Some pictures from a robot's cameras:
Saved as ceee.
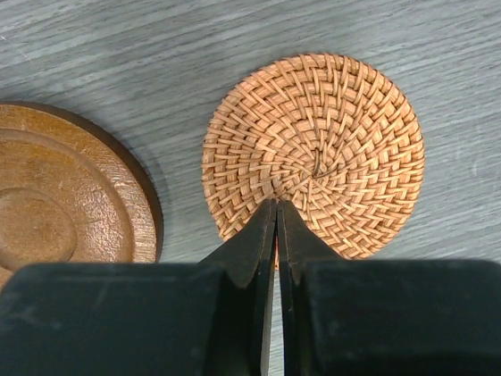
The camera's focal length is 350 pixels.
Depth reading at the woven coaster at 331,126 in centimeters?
14.0 cm
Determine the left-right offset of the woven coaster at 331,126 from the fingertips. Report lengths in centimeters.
right: 2.2 cm
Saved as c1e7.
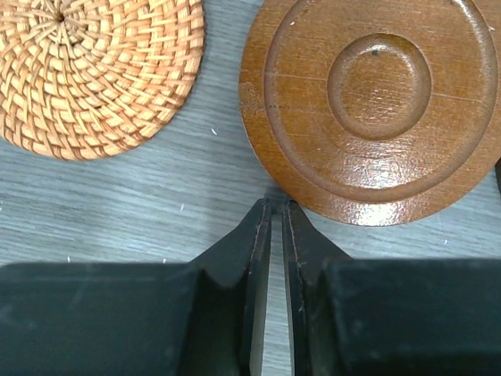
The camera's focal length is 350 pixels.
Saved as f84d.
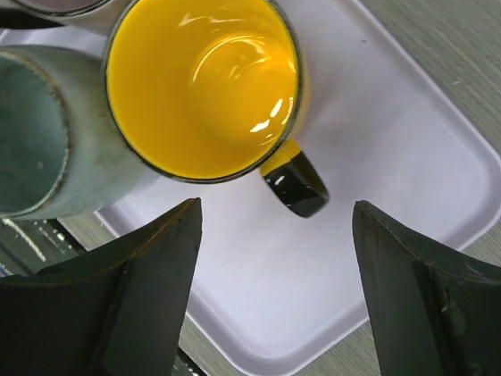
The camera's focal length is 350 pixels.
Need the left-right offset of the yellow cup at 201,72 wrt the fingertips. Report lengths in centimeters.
left: 4.5 cm
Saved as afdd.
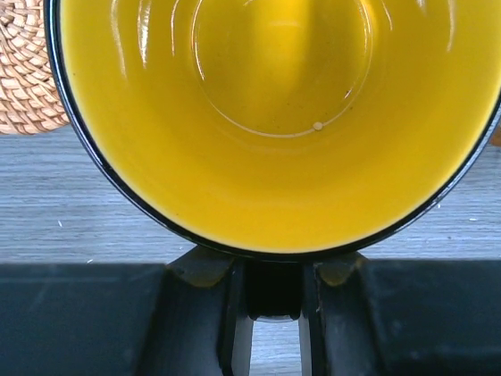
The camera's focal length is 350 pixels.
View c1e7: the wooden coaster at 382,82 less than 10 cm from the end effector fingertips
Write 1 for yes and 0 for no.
1
